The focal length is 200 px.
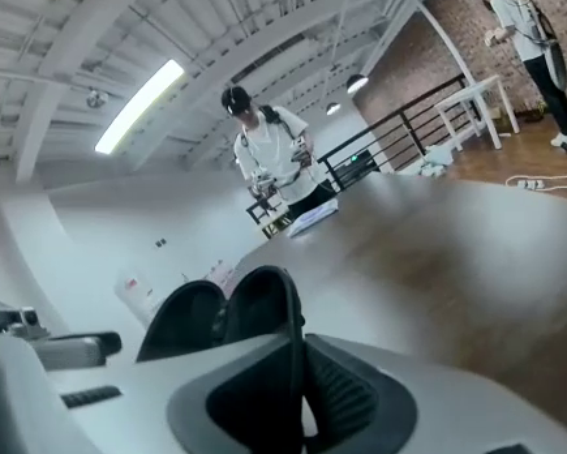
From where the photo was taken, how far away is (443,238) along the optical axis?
0.783 feet

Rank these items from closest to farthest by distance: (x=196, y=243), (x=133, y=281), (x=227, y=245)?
1. (x=133, y=281)
2. (x=196, y=243)
3. (x=227, y=245)

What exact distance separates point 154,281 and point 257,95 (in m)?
4.206

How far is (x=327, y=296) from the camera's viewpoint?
0.314 meters

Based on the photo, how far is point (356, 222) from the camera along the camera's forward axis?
1.648 ft

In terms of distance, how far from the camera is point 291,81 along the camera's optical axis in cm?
388.8

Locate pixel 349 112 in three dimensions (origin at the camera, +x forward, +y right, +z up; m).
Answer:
(5.289, 1.973, 3.480)

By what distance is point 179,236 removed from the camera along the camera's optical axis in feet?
11.041

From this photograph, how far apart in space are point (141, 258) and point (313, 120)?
18.147 ft

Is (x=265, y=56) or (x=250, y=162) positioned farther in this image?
(x=265, y=56)

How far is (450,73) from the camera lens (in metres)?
2.352

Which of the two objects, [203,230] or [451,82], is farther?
[203,230]

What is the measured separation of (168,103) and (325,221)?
3.265 m

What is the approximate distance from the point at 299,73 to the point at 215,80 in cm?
237.5

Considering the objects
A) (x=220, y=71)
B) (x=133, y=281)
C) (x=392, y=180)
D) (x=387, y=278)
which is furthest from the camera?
(x=220, y=71)

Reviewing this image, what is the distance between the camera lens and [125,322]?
1.777 meters

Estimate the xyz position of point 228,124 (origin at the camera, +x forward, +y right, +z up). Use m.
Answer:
(4.373, -1.333, 2.453)

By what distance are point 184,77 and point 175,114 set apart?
56.3cm

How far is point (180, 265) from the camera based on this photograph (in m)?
3.042

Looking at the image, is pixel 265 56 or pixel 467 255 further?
pixel 265 56

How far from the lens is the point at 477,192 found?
0.835 ft

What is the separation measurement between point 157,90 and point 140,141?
5.677 feet

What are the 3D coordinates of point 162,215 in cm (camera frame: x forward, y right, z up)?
(325.9, -218.0, 20.4)
